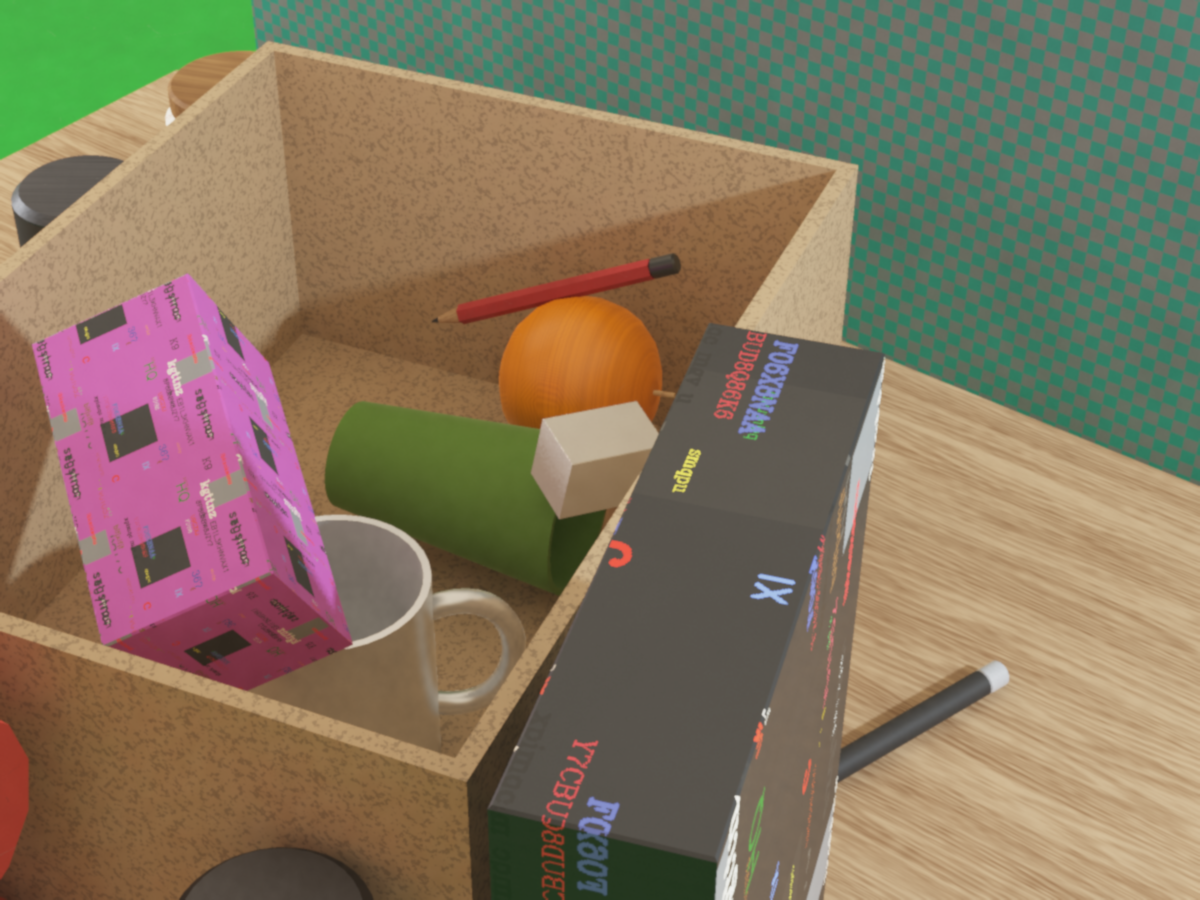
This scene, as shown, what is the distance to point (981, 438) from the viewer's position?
1034 millimetres

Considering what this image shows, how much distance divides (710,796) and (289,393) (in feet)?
2.094

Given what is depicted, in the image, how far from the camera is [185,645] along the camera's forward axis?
719mm

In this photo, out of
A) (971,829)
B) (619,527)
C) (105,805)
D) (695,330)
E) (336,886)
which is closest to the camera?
(619,527)

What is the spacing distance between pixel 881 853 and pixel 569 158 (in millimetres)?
353

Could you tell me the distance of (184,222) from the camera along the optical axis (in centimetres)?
95.6

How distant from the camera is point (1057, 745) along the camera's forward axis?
0.867 m

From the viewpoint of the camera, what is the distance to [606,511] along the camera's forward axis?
95.8 cm

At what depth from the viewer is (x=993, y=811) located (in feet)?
2.749

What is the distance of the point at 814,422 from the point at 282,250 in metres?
0.548

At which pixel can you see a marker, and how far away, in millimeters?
[921, 718], 865 millimeters

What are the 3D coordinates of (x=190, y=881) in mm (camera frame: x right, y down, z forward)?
(-142, 150, 714)

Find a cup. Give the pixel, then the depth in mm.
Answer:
[457,490], 891 mm

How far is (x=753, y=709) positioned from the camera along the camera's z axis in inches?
18.67

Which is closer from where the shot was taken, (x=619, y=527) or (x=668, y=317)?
(x=619, y=527)

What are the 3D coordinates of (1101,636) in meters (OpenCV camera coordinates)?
(0.225, 0.084, 0.920)

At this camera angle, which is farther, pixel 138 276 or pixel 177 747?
pixel 138 276

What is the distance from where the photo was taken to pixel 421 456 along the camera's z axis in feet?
2.954

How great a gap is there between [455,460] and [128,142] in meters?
0.474
